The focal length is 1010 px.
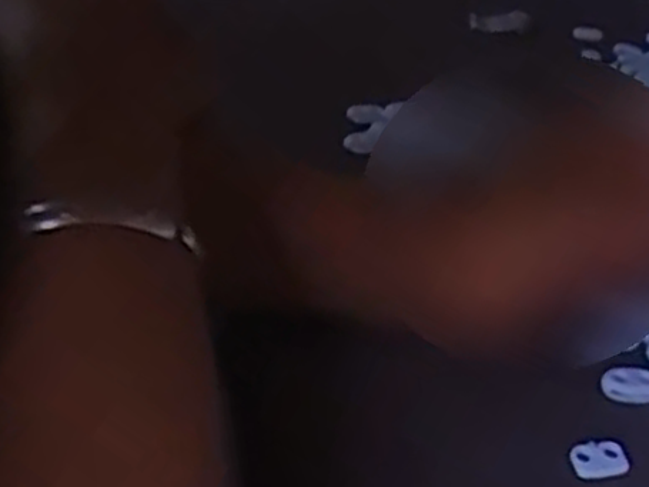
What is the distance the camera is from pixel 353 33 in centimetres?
82.1

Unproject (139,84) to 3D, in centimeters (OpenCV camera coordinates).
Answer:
(-19.1, -16.4, 106.9)

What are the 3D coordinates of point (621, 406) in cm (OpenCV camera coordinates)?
(10.8, 6.0, 36.4)

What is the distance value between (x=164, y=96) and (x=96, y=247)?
818mm

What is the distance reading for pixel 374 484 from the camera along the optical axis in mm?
329

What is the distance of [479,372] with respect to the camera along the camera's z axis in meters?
0.365

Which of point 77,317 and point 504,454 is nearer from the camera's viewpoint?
point 77,317

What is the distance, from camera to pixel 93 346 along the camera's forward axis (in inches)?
10.21

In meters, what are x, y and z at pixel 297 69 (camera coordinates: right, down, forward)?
(-0.024, -0.153, 0.896)

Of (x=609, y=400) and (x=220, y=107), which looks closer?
(x=609, y=400)

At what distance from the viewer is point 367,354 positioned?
376 millimetres

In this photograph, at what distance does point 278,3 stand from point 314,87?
0.267ft

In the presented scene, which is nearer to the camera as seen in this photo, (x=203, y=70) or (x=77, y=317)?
(x=77, y=317)

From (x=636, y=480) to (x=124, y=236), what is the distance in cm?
18.6

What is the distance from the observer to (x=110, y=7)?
1.073 m

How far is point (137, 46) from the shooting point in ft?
3.503

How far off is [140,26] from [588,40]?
1.602ft

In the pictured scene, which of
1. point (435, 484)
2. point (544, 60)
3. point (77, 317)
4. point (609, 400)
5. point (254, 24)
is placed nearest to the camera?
point (77, 317)

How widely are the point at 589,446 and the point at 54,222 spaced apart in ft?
0.614

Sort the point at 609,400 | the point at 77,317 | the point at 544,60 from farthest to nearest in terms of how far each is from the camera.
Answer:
the point at 544,60 → the point at 609,400 → the point at 77,317

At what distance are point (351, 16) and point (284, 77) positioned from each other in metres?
0.111

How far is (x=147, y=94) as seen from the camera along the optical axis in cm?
107.1

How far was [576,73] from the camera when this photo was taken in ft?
2.462
